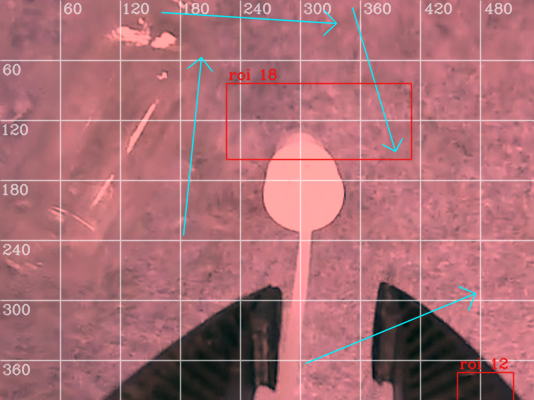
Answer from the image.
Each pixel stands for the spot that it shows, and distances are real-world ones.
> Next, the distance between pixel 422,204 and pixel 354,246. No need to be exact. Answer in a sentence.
The straight-line distance between pixel 422,204 and pixel 354,246 is 3 centimeters.
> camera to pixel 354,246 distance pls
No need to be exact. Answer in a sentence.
The estimated depth of pixel 354,246 from the camera is 23 centimeters.
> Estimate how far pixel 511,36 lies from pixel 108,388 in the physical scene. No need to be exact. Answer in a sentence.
The vector from pixel 108,388 to pixel 511,36 has a length of 21 centimeters.
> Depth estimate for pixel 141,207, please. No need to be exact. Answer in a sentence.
The distance between the lens and pixel 141,207 is 23 centimeters.
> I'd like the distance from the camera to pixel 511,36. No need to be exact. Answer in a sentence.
The distance from the camera to pixel 511,36 is 19 centimeters.
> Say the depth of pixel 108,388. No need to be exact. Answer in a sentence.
Pixel 108,388 is at a depth of 26 centimeters.
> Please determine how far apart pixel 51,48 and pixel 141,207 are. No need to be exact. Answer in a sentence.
Taking depth into account, pixel 51,48 and pixel 141,207 are 6 centimeters apart.
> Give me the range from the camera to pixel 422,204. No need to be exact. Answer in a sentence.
The camera sees pixel 422,204 at a depth of 22 centimeters.
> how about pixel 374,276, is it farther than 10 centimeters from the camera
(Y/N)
Y
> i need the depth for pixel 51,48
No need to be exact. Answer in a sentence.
The camera sees pixel 51,48 at a depth of 21 centimeters.
